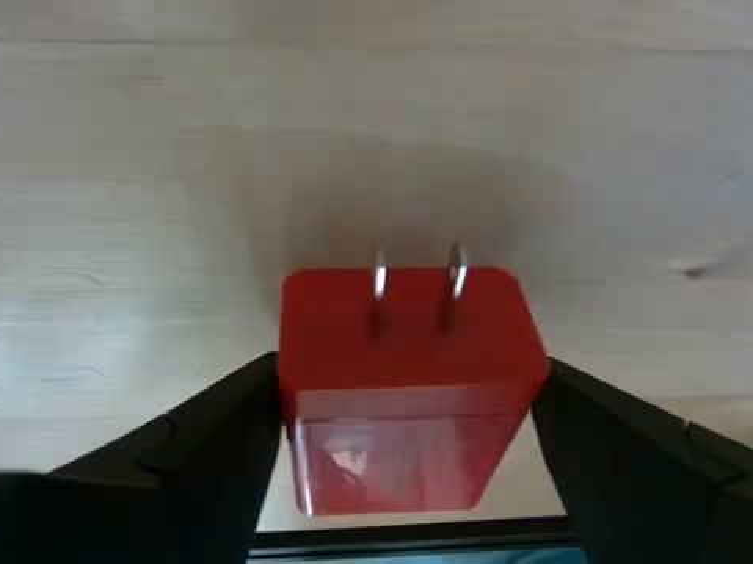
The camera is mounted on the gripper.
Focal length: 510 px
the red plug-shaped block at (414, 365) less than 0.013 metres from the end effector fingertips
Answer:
no
